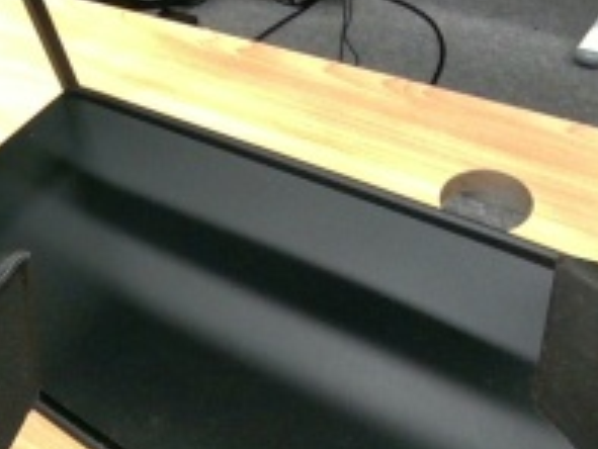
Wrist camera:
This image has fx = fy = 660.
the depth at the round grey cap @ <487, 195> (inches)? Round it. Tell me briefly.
Maybe 14 in.
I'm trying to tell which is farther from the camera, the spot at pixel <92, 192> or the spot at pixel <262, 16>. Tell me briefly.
I'd go with the spot at pixel <262, 16>.
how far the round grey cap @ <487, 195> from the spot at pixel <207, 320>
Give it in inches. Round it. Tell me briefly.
~6 in
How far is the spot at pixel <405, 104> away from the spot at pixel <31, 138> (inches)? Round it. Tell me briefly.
I'd say 9 in.
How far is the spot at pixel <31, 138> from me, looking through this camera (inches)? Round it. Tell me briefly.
Looks like 16 in.
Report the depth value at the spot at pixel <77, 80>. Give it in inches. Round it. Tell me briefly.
The depth is 19 in.
